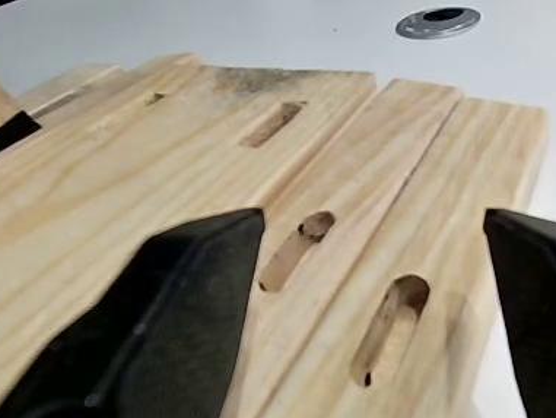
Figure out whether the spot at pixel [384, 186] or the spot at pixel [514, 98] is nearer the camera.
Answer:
spot at pixel [384, 186]
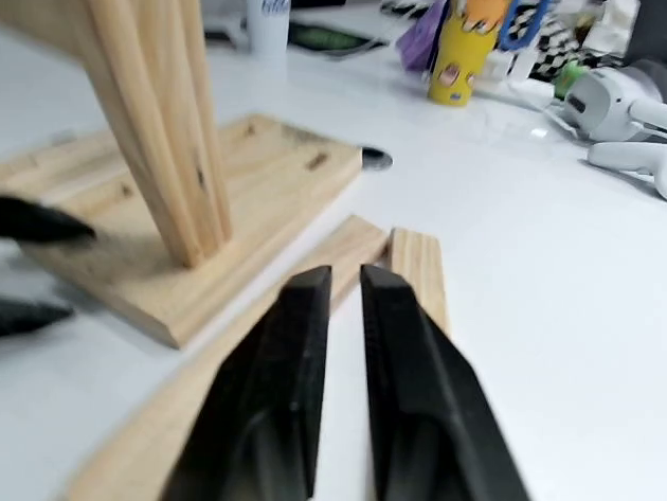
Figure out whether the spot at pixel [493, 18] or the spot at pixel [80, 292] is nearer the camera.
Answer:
spot at pixel [80, 292]
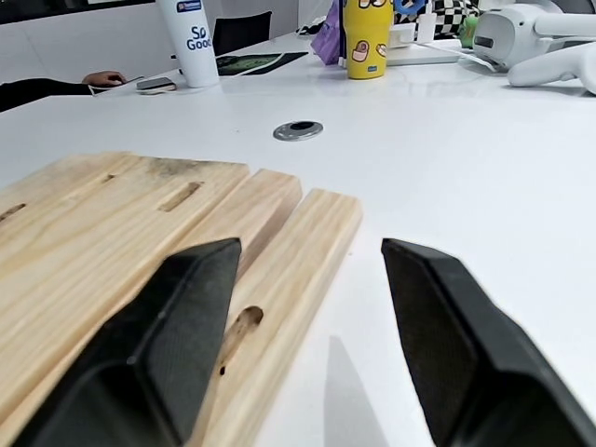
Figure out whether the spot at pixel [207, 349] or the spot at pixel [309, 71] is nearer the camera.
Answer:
spot at pixel [207, 349]
